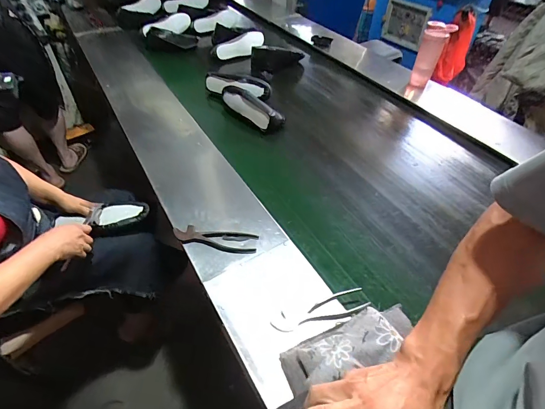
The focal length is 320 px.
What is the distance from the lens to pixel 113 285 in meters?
0.92

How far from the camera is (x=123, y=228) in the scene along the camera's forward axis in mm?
912

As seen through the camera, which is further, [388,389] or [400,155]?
[400,155]

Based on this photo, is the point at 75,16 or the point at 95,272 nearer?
the point at 95,272

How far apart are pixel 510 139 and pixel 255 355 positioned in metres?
1.37

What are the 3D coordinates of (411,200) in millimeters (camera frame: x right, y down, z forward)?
(387, -11, 891)

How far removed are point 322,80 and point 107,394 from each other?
143.7 centimetres

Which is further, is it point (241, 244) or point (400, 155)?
point (400, 155)

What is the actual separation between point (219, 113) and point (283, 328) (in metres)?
0.92

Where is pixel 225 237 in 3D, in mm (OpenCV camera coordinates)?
(-109, 76, 747)

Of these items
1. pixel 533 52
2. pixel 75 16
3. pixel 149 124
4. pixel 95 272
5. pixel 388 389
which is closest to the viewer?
pixel 388 389

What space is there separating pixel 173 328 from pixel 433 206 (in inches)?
38.95

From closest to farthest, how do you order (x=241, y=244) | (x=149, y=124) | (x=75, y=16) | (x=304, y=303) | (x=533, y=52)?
(x=304, y=303) → (x=241, y=244) → (x=149, y=124) → (x=533, y=52) → (x=75, y=16)

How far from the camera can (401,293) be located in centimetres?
69.8

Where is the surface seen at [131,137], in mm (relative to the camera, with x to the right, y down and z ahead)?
(-454, -216, 1026)

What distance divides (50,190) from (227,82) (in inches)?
26.84

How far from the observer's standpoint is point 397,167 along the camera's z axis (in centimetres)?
99.5

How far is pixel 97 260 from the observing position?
2.880 feet

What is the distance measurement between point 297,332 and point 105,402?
2.964 ft

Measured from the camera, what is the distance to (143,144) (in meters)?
1.00

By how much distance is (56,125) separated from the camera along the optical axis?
186.1cm

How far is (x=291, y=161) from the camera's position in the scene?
100.9 cm

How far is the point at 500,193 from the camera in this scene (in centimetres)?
32.6
